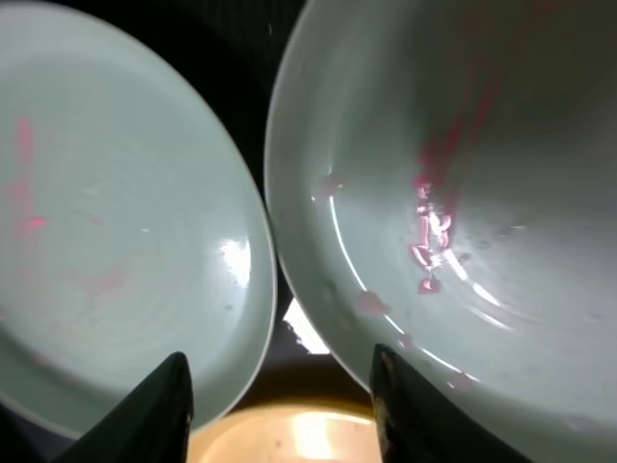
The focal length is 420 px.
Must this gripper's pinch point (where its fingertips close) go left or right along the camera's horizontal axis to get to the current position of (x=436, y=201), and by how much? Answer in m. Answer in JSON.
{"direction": "right", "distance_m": 0.050}

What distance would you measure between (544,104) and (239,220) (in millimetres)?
105

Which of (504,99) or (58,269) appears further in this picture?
(58,269)

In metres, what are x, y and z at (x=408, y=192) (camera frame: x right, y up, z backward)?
(0.032, 0.013, -0.141)

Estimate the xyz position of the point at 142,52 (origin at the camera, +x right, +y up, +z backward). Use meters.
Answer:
(-0.054, 0.058, -0.130)

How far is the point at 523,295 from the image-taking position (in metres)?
0.145

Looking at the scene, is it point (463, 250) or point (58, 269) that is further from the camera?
point (58, 269)

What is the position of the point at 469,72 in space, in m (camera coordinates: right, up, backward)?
(0.048, 0.047, -0.128)

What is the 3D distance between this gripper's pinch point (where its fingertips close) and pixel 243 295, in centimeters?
7.5

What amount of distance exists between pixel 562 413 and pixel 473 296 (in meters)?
0.053

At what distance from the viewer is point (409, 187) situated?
0.462 ft

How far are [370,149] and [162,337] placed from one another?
12.2cm

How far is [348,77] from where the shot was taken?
134 millimetres

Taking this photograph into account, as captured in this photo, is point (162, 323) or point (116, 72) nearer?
point (116, 72)

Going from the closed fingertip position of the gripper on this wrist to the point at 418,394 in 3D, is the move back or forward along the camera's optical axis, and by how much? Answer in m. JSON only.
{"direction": "back", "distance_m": 0.023}

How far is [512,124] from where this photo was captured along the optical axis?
130mm

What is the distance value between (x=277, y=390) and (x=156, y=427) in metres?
0.111

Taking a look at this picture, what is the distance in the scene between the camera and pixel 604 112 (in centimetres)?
12.5

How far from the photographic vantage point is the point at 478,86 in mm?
129

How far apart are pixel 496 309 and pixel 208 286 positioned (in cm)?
10.7

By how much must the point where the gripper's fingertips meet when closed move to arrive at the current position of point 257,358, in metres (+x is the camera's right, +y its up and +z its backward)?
(-0.011, -0.014, -0.063)

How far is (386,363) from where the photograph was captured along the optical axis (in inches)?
3.33

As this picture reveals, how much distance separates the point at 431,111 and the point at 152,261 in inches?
4.80

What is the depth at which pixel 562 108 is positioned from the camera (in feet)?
0.417

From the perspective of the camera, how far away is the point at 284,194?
13.3 cm
